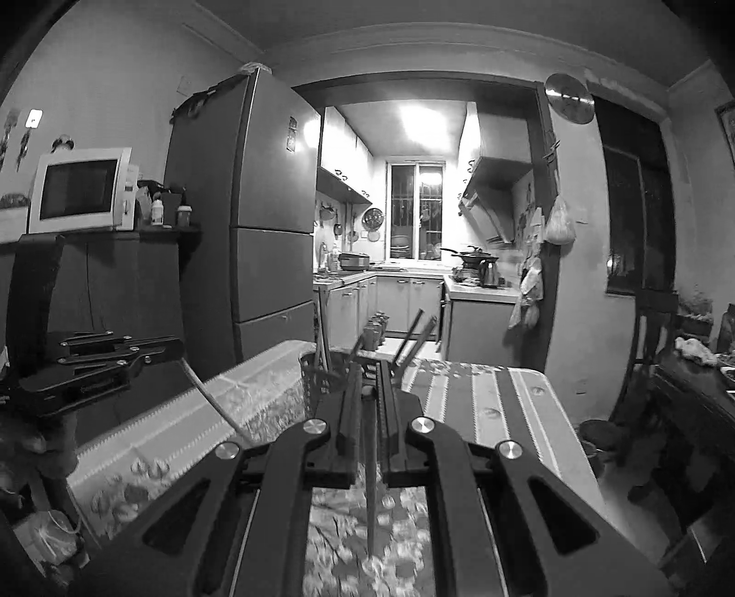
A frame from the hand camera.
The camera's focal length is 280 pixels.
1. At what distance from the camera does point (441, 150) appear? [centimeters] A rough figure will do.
304 cm
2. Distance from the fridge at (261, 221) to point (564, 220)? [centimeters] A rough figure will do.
143 cm
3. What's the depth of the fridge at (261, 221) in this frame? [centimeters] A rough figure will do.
102 cm
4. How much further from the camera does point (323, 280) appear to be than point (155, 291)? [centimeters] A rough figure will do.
128 cm
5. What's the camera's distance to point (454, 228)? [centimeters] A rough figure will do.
343 cm
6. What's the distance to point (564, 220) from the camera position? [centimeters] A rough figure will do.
115 cm
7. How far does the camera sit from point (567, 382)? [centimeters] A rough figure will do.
132 cm
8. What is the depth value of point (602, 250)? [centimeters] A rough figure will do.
116 cm
